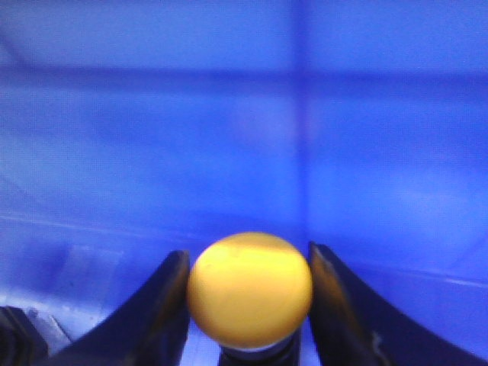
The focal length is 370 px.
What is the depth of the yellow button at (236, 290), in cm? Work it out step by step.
Actual size ≈ 3.3 cm
Opposite edges: (187, 290), (312, 290)
Size in the image = 312 − 187 = 125 px
Distance from the camera = focal length × actual size / size in the image = 370 × 3.3 / 125 = 9.8 cm
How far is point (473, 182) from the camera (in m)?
0.100
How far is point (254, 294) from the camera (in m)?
0.093
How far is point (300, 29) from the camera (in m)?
0.069
